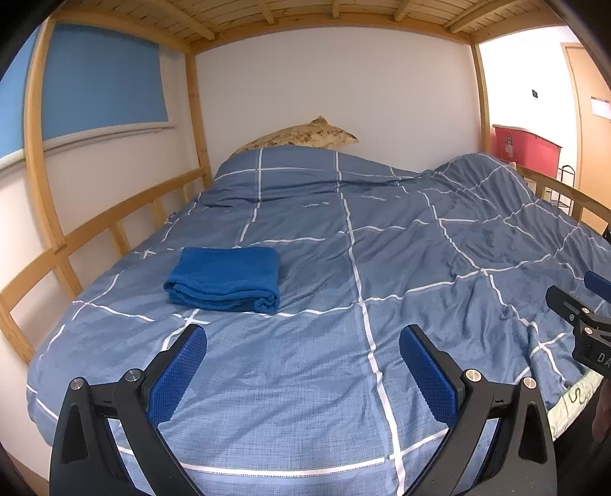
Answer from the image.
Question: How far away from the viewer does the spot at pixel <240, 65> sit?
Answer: 1.010m

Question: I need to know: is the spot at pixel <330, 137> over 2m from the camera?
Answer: No

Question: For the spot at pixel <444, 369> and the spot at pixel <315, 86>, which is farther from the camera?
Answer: The spot at pixel <315, 86>

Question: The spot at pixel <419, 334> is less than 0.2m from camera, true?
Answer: Yes

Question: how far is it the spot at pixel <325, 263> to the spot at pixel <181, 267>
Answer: 0.319m

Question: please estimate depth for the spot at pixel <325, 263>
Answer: 0.525m

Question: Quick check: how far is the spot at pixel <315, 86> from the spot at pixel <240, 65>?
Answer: 0.478m

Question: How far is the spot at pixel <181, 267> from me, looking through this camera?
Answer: 0.453m

